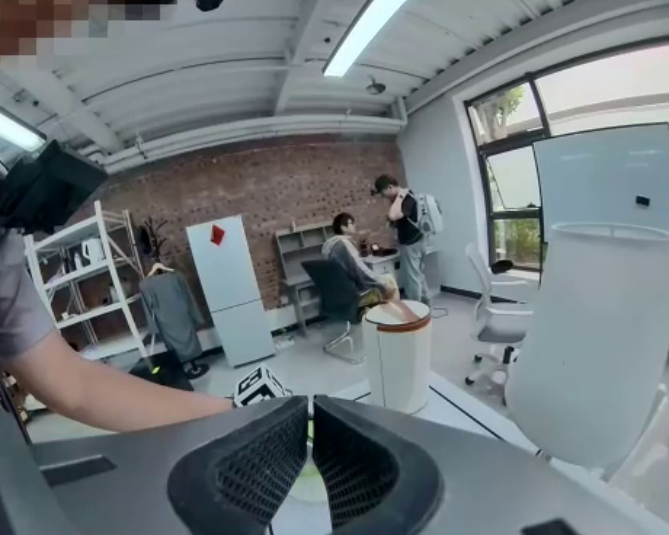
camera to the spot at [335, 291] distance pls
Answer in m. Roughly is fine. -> 1.9 m.
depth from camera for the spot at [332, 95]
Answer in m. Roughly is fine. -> 2.5 m.
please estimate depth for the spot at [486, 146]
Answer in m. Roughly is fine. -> 2.3 m.
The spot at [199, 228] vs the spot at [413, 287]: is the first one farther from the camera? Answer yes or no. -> No.
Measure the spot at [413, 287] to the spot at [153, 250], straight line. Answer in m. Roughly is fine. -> 2.8 m.
